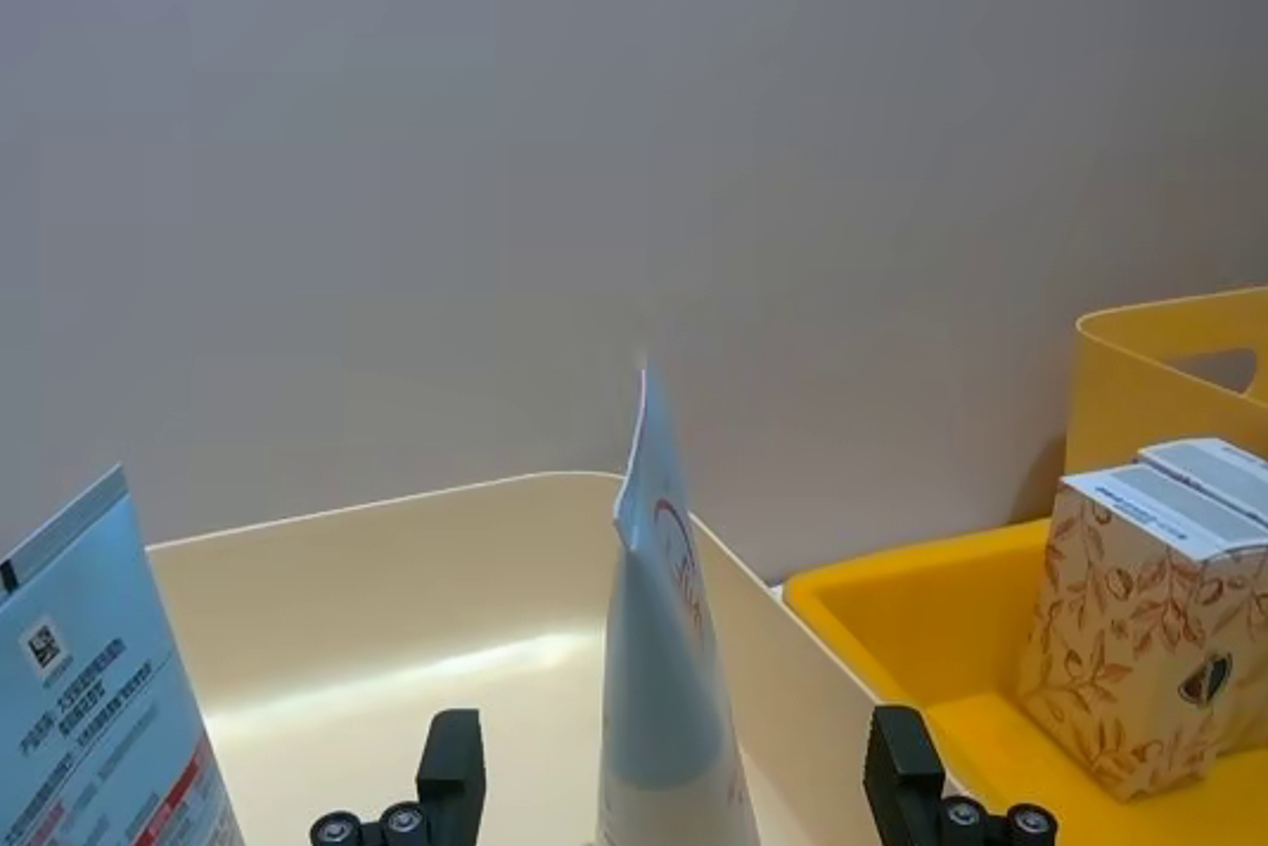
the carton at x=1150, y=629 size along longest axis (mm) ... 104
